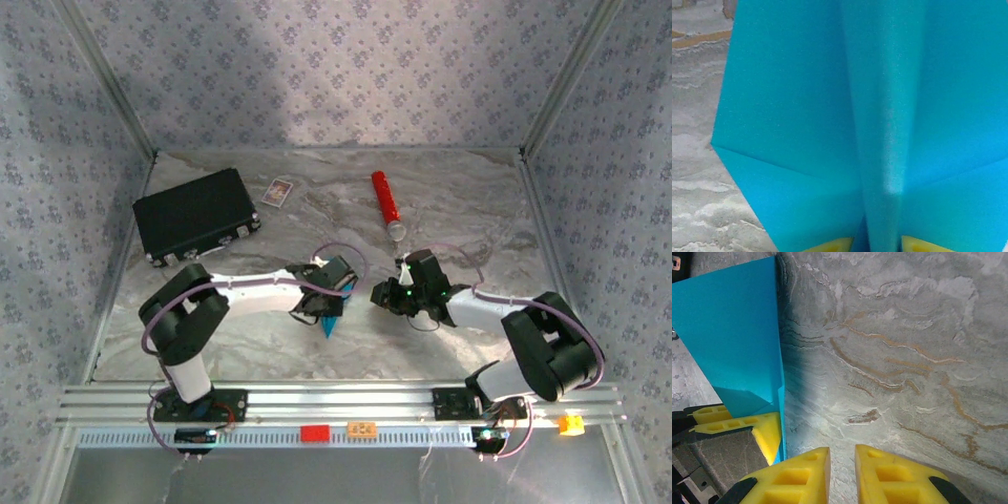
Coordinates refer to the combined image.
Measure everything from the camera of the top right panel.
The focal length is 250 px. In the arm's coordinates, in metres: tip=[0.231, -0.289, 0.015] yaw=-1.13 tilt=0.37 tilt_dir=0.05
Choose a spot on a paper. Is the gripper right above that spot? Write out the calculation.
Paper: at (789, 128)
Where the gripper would land: (873, 250)
Error right in the image ~ -0.027 m
Error up in the image ~ 0.045 m
Image right, in the arm's axes = (cos(yaw), sin(yaw)) = (cos(-1.13), sin(-1.13)) = (0.427, -0.904)
Image up, in the arm's axes = (-sin(yaw), cos(yaw)) = (0.904, 0.427)
Move = error right * image right + error up * image up = -0.027 * (0.427, -0.904) + 0.045 * (0.904, 0.427) = (0.029, 0.044) m
Target = tip + move = (0.231, -0.289) + (0.029, 0.044) = (0.260, -0.245) m
Length of the move = sqrt(0.029**2 + 0.044**2) = 0.053 m
Lined up (within 0.02 m)? 0.053 >= 0.02, so no
